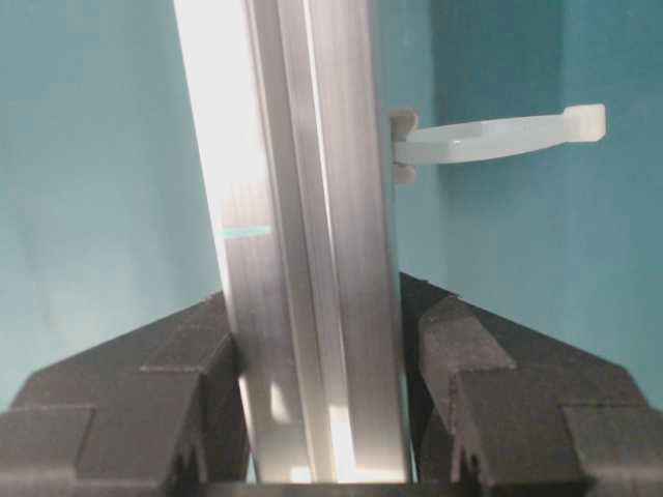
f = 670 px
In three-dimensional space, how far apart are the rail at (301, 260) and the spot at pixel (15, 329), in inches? 11.4
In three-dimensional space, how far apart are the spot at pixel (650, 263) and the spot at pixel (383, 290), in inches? 9.8
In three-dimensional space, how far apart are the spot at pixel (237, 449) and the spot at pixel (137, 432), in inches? 1.9
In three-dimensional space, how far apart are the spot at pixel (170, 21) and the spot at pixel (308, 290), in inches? 8.2
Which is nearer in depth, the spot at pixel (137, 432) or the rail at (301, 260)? spot at pixel (137, 432)
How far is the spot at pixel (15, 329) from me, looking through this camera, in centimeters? 35.9
